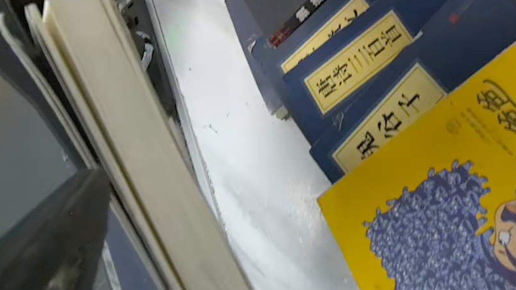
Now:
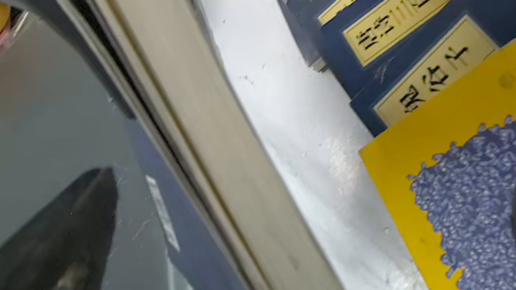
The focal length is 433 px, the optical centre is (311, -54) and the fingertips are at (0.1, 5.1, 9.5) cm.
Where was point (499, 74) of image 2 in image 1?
[446, 120]
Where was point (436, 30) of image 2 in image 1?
[390, 78]
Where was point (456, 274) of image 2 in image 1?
out of view
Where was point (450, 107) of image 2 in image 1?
[403, 152]
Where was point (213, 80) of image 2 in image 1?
[159, 132]
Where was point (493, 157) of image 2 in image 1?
[441, 201]
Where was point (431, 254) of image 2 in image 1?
out of view
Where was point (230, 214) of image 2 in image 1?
[167, 252]
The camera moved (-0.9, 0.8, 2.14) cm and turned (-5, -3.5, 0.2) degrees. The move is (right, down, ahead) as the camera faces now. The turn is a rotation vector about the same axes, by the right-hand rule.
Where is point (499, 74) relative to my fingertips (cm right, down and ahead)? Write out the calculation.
In image 1: (446, 120)
Lens distortion: small
With the camera's turn undone = (446, 120) rotated by (5, 3.5, -0.2) degrees = (472, 80)
Shift in x = 472 − 499 = -27 px
Pixels from centre = 472 − 311 = 161 px
Depth = (focal length × move right − pixels from centre × move ahead) ÷ shift = (433 × (-0.9) − 161 × 2.14) ÷ (-27) = (-389.7 − 344.54) ÷ (-27) = -734.24 ÷ (-27) = 27.2 cm
Right of the camera ≈ 11.9 cm
Down from the camera ≈ 7.5 cm
From the fingertips = (right, down, depth) − fingertips = (11.9, 7.5, 27.2) − (0.1, 5.1, 9.5) = (11.8, 2.4, 17.7) cm
Between the fingers? no
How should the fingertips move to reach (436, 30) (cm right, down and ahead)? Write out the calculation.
In image 1: (390, 78)
Lens distortion: small
With the camera's turn undone = (390, 78) rotated by (5, 3.5, -0.2) degrees = (416, 39)
Shift in x = 416 − 436 = -20 px
Pixels from centre = 416 − 311 = 105 px
Depth = (focal length × move right − pixels from centre × move ahead) ÷ shift = (433 × (-0.9) − 105 × 2.14) ÷ (-20) = (-389.7 − 224.7) ÷ (-20) = -614.4 ÷ (-20) = 30.7 cm
Right of the camera ≈ 9.0 cm
Down from the camera ≈ 5.6 cm
From the fingertips = (right, down, depth) − fingertips = (9.0, 5.6, 30.7) − (0.1, 5.1, 9.5) = (8.9, 0.5, 21.2) cm
Between the fingers? no
